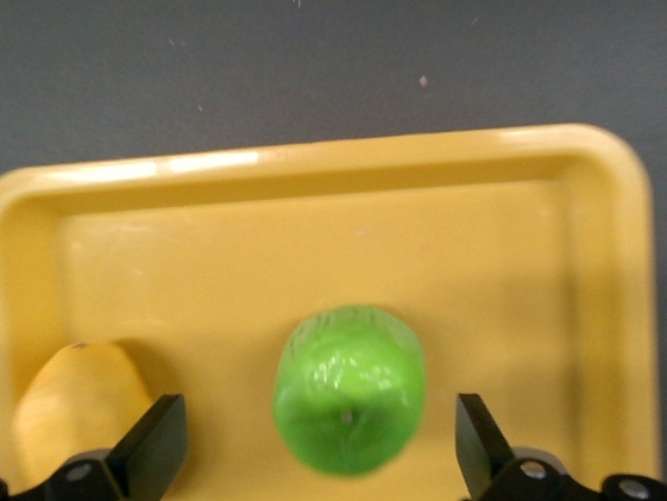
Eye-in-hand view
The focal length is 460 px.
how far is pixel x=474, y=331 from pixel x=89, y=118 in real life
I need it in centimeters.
23.7

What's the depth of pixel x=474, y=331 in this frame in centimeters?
24.3

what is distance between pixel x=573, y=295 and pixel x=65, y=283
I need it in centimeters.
27.2

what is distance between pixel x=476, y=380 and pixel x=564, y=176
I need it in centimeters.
11.5

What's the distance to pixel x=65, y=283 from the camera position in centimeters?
25.3

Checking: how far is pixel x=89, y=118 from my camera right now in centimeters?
24.9

